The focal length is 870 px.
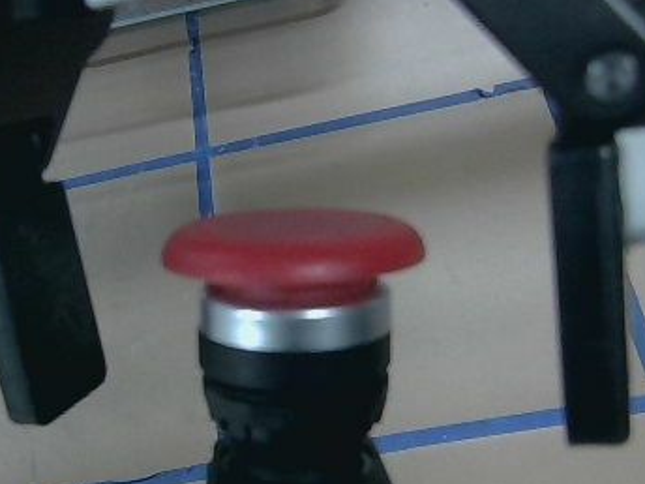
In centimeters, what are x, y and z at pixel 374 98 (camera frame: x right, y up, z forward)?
(3.5, 9.9, 62.6)

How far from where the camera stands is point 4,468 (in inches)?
19.83

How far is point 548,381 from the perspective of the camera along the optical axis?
491 millimetres

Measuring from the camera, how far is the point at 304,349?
11.9cm

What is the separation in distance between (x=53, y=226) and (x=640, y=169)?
0.302 ft

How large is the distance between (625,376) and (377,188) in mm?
468

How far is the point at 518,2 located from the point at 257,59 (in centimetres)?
57.1

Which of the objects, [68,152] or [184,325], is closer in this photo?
[184,325]

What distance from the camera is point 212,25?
2.277 ft

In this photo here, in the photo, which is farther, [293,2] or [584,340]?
[293,2]

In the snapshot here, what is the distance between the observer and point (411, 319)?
1.720 ft

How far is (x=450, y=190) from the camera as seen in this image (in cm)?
57.3

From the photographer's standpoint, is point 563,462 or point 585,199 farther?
point 563,462

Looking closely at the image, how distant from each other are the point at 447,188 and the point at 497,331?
0.108 metres

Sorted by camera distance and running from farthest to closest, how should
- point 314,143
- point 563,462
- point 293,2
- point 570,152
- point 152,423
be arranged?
point 293,2 → point 314,143 → point 152,423 → point 563,462 → point 570,152

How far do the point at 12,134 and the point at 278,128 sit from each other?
489mm

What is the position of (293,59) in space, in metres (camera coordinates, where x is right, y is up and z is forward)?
(-0.022, 0.135, 0.660)

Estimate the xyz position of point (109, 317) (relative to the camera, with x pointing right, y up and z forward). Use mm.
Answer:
(-138, -49, 554)

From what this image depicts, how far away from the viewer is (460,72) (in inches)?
24.73

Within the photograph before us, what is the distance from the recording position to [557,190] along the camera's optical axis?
0.376ft

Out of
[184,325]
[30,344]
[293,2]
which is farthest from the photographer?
[293,2]

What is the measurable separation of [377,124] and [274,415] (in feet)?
1.649

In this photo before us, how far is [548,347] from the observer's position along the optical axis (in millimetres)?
503
